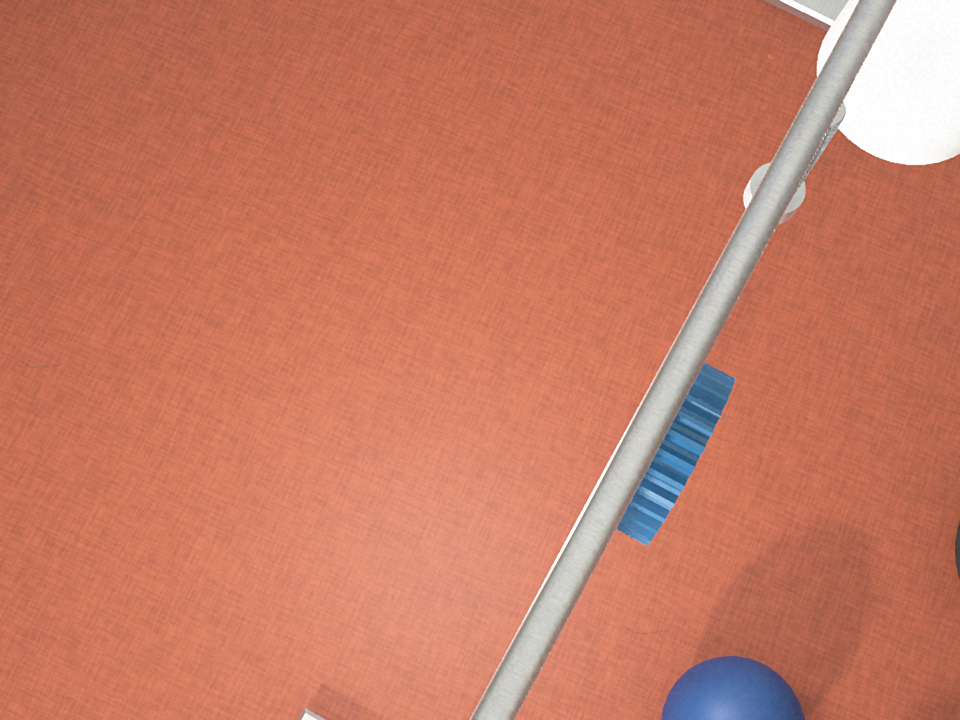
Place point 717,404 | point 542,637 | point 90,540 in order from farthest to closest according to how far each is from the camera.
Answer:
1. point 90,540
2. point 717,404
3. point 542,637

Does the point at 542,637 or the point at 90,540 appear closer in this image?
the point at 542,637

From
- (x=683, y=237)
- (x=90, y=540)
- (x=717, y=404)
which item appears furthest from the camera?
(x=683, y=237)

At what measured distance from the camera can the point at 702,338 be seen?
29.9 cm

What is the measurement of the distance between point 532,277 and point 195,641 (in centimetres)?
28.2

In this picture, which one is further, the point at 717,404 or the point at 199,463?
the point at 199,463

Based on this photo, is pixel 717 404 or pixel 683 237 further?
pixel 683 237

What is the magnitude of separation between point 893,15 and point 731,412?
13.43 inches

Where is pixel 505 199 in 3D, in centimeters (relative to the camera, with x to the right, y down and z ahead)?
(1.5, -9.7, 76.6)

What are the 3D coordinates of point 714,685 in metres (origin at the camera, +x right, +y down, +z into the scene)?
(0.117, 0.162, 0.631)

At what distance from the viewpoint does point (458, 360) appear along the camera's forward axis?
739 mm

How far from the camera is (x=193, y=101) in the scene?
780mm

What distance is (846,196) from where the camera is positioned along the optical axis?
2.523 feet

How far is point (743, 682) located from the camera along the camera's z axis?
630 mm

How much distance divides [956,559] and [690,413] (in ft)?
1.51

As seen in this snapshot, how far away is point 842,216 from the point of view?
0.77m

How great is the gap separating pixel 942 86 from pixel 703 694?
1.084ft

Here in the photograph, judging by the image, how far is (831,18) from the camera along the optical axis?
2.582 ft

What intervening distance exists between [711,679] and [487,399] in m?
0.20

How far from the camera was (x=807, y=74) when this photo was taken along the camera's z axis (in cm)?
79.0

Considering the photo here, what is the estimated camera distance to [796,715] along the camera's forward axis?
2.071ft

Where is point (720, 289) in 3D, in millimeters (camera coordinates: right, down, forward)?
(57, -17, 302)

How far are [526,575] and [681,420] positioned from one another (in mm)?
413
